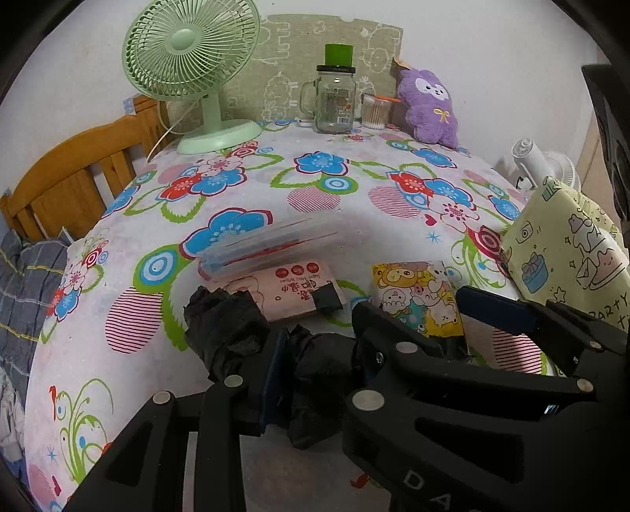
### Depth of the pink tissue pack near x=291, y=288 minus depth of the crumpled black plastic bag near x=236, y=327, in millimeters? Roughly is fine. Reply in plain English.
With the crumpled black plastic bag near x=236, y=327 set to zero depth, the pink tissue pack near x=291, y=288 sits at 44 millimeters.

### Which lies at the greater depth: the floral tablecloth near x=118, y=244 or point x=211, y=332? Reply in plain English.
Seen from the camera, of the floral tablecloth near x=118, y=244 and point x=211, y=332 the further one is the floral tablecloth near x=118, y=244.

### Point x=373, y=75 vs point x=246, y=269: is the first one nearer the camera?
No.

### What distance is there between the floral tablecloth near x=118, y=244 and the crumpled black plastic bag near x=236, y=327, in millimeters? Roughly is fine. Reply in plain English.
The segment joining the floral tablecloth near x=118, y=244 and the crumpled black plastic bag near x=236, y=327 has a length of 200 millimeters.

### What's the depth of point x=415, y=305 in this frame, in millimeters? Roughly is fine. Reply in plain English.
The depth at point x=415, y=305 is 125 millimeters.

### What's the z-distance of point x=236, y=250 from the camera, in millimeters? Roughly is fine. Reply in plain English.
Measured from the camera, point x=236, y=250 is 165 millimeters away.

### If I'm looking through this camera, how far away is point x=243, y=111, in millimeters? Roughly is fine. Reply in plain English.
The distance between the lens and point x=243, y=111 is 452 millimeters.

